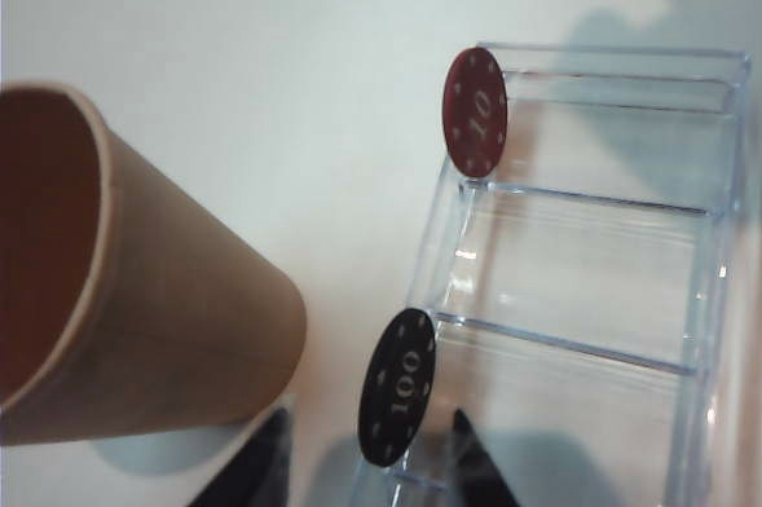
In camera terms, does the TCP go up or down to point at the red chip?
up

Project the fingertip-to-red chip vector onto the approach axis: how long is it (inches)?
4

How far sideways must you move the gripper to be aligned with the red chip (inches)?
right 1

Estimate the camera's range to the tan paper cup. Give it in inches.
4

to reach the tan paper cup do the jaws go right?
No

